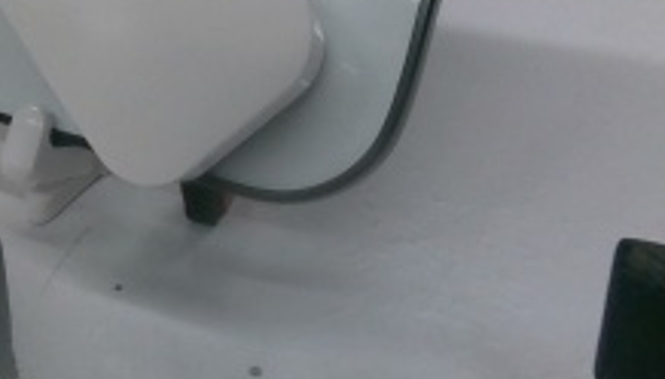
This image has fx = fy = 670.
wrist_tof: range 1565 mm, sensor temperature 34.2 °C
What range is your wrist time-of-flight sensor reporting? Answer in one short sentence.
My wrist time-of-flight sensor reports a range of 1565 mm.

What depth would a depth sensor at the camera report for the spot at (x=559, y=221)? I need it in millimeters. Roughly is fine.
203mm.

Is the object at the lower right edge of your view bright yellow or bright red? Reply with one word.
Black

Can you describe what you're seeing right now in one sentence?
I see a smooth white object and a rounded panel with a dark rim at the upper left, above a pale surface with a few small dark spots, with a dark shape at the right edge.

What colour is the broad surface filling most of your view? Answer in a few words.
Pale grey or white

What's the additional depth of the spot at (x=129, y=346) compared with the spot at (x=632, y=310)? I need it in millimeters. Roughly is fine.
70mm.

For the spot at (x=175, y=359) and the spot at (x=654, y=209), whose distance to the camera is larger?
The spot at (x=654, y=209).

